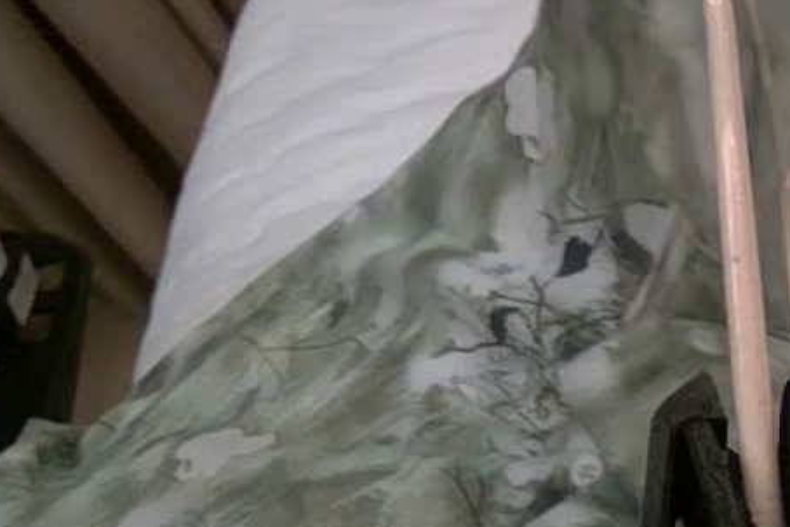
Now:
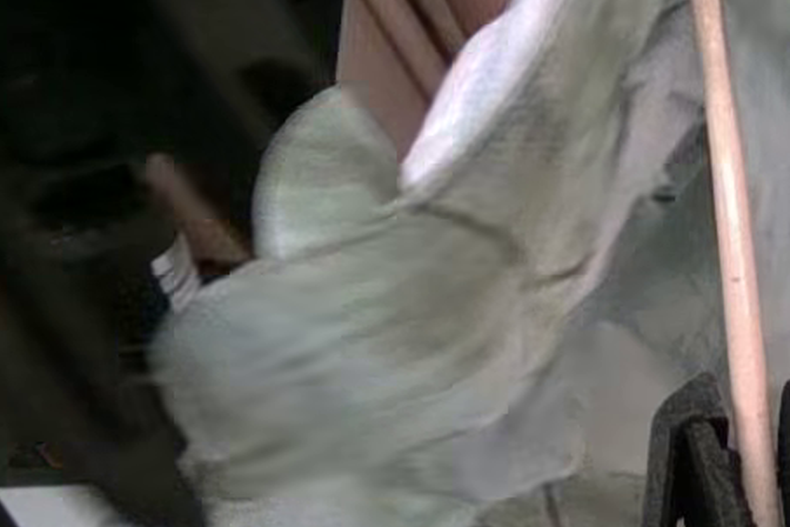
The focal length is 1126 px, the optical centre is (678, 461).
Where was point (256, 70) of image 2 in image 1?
moved
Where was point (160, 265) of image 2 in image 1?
out of view
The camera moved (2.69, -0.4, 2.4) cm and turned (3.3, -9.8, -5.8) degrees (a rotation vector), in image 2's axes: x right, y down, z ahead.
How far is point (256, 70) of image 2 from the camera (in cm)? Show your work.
Same point in image 1: it moved, so can't triangulate
Depth by eye ~ 15.4 cm
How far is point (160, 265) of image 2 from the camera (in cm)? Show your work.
Same point in image 1: out of view, so can't triangulate
Depth by eye ~ 59.6 cm
